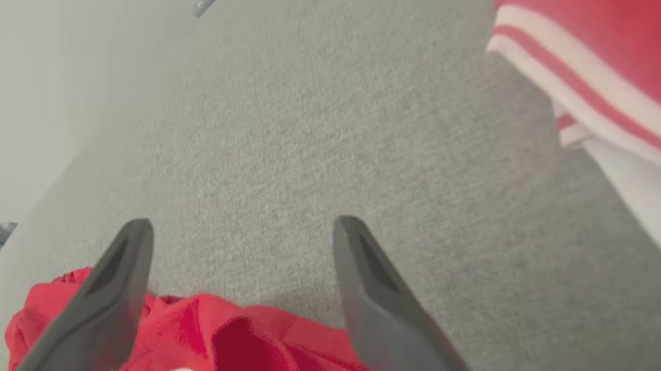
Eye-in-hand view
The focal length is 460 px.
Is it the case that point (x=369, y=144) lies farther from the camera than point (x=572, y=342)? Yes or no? Yes.
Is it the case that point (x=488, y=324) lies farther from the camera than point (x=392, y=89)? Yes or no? No.
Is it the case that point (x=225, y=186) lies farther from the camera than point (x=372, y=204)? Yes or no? Yes.
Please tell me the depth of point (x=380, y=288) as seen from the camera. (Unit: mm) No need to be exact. 91
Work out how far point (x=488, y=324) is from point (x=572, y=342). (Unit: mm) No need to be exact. 21
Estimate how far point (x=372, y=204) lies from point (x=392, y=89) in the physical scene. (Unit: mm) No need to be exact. 49
